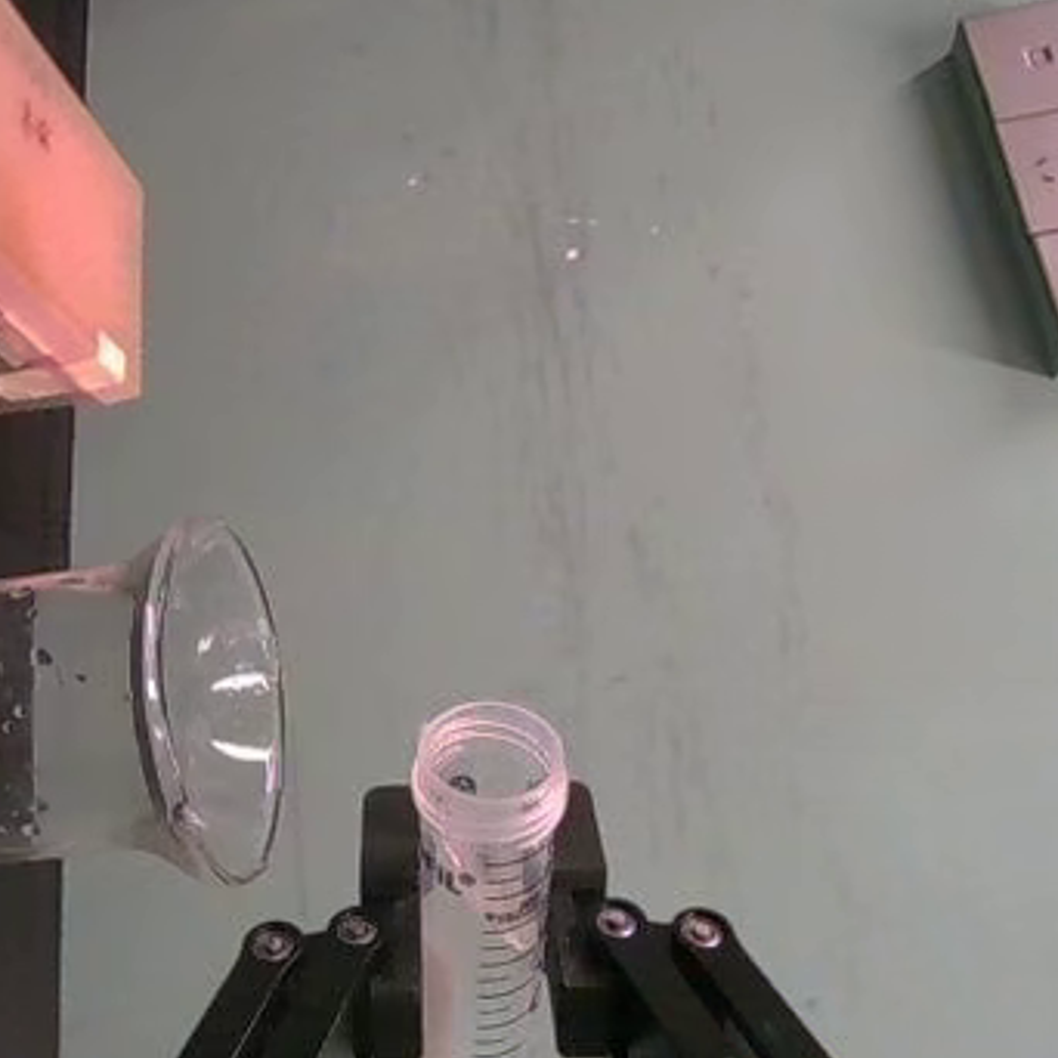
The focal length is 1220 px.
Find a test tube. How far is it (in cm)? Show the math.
Pixel: (493, 781)
Opposite edges: (422, 884), (549, 884)
Size in pixels = 549 - 422 = 127 px
Physical size ≈ 1.5 cm
Depth = focal length * physical size / size in pixels = 1220 * 1.5 / 127 = 14.4 cm
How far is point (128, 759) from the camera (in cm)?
13.0
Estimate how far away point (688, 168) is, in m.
0.85
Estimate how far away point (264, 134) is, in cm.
91.9
